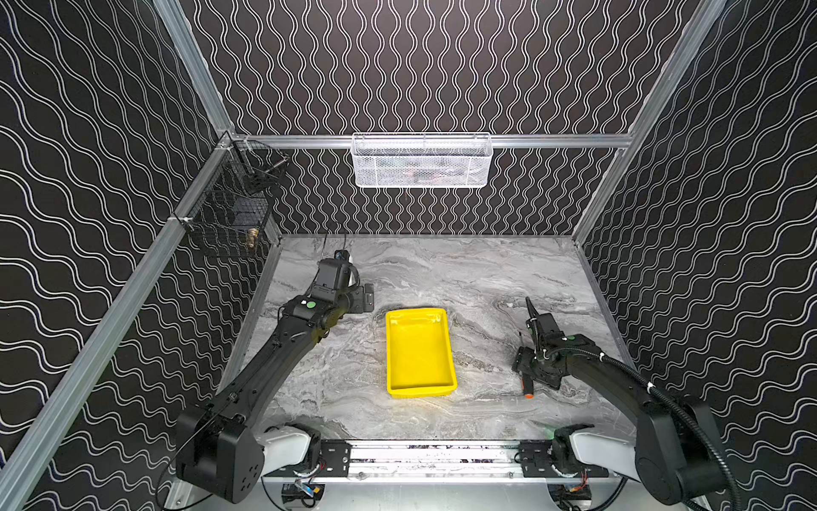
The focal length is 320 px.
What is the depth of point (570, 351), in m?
0.613
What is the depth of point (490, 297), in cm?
105.6
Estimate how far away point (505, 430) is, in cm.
80.7
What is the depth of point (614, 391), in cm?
51.9
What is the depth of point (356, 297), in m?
0.737
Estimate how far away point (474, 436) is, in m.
0.797
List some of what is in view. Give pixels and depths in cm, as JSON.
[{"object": "aluminium linear base rail", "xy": [369, 461], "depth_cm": 76.9}, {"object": "aluminium corner frame post", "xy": [607, 189], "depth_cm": 106.7}]
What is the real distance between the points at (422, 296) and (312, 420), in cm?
48.3
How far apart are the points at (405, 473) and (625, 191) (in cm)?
103.7
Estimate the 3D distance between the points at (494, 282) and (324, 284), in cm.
66.7
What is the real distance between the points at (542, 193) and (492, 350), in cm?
58.7
